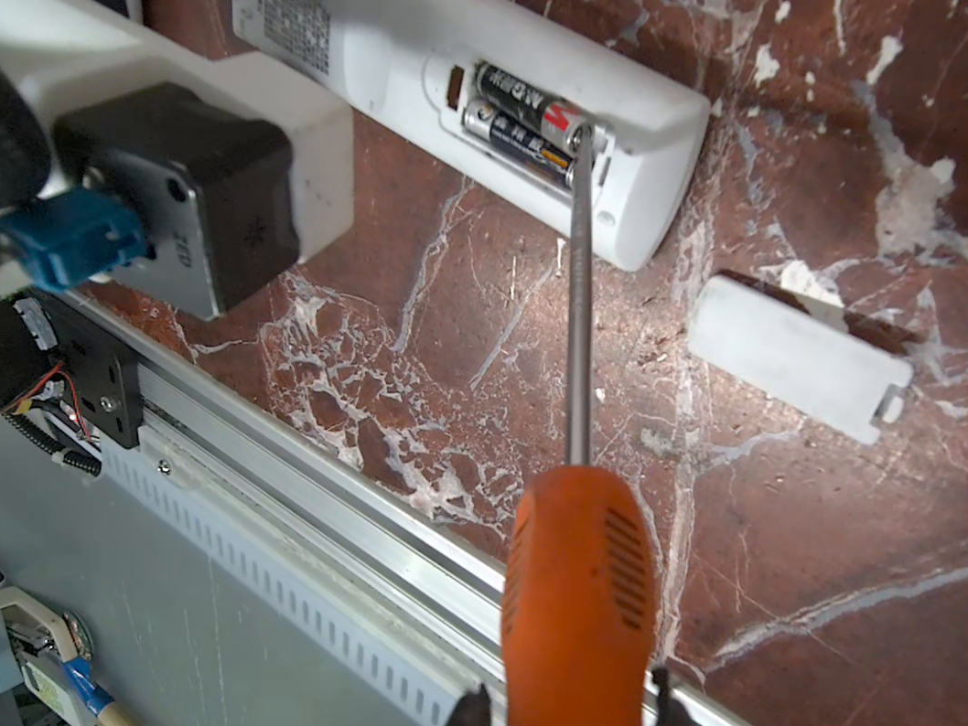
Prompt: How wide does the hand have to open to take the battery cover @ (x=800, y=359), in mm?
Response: 24 millimetres

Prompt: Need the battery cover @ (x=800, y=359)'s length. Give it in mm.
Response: 61 millimetres

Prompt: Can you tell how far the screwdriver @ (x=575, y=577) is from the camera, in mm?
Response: 83 millimetres

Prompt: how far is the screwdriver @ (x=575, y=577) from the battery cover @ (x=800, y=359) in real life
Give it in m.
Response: 0.115 metres

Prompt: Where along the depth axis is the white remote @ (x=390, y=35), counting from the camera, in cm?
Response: 19.3 centimetres

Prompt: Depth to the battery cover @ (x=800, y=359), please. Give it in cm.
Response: 17.4 centimetres

